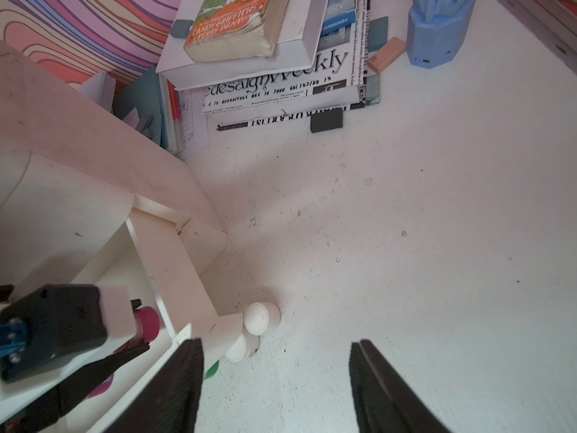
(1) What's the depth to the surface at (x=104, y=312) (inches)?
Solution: Approx. 5.6 inches
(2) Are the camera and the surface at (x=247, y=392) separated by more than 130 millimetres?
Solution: Yes
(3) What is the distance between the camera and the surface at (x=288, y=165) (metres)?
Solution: Approx. 0.356 metres
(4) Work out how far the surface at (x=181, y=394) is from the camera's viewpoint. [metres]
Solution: Approx. 0.077 metres
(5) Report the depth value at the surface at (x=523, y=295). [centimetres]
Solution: Approx. 22.7 centimetres
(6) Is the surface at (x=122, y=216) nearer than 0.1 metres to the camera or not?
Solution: No
